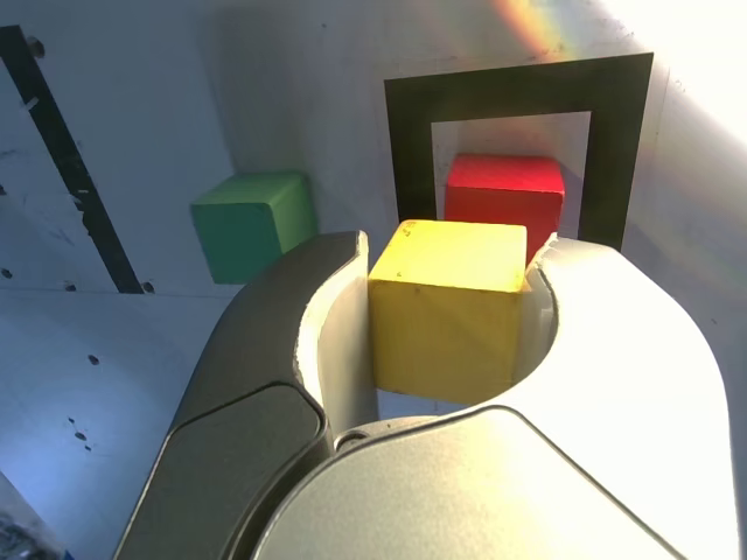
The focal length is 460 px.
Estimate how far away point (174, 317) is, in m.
0.290
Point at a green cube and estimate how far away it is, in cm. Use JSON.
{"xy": [251, 223], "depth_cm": 18.8}
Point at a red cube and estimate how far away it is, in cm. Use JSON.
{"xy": [504, 201], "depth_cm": 15.6}
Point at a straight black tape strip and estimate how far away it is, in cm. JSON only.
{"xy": [63, 163], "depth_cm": 24.8}
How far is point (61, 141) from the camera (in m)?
0.240
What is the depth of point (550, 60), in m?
0.166
